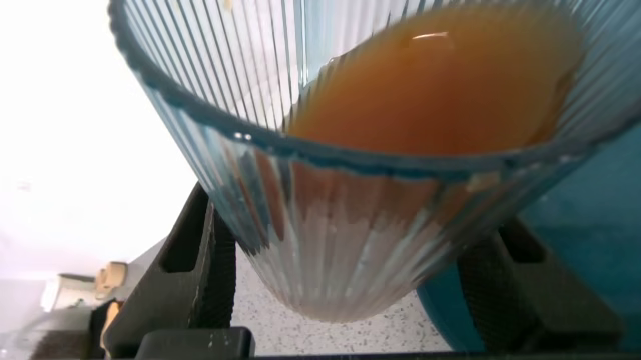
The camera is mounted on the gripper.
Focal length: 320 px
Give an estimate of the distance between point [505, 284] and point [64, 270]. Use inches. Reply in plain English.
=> Somewhere around 41.8 inches.
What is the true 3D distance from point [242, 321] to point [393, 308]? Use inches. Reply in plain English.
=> Best guess: 8.5 inches.
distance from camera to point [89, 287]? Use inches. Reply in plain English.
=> Depth: 35.5 inches.
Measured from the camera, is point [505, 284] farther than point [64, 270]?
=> no
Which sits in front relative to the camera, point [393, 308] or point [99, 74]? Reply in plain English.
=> Point [393, 308] is the nearer one.
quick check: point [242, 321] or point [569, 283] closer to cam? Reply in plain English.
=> Point [569, 283] is closer to the camera.
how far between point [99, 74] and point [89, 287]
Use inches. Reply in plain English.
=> Roughly 31.9 inches.
